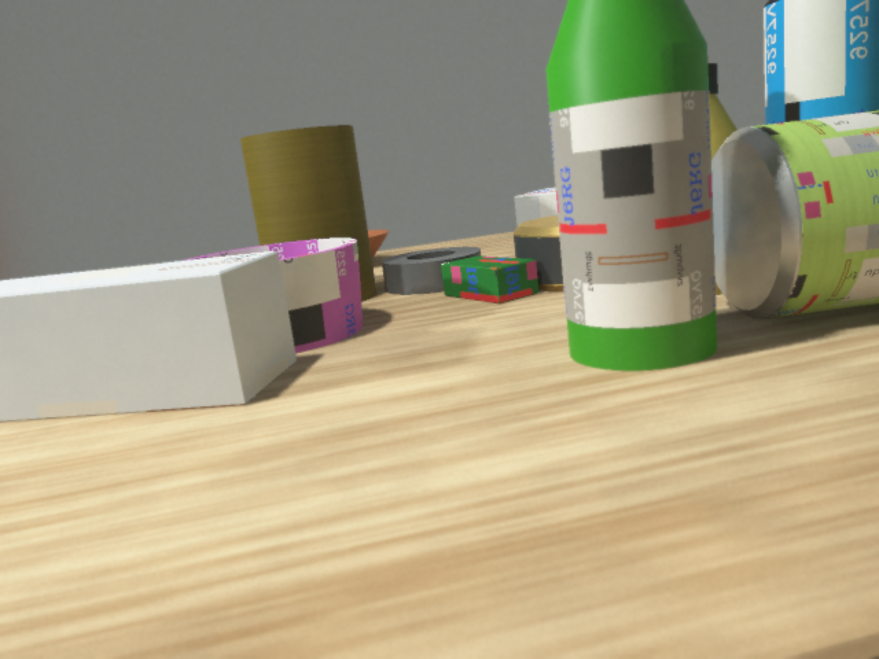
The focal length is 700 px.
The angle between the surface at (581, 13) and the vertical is 24°.
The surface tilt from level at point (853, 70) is 90°.
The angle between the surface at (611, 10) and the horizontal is 66°.
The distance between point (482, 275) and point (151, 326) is 17.9 cm.
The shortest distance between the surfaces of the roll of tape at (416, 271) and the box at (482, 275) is 1.0 cm.
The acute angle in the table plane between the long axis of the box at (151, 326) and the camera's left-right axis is 8°.
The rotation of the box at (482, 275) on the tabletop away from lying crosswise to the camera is 55°.
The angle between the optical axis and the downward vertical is 77°.
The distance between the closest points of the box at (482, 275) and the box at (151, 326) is 11.7 cm.
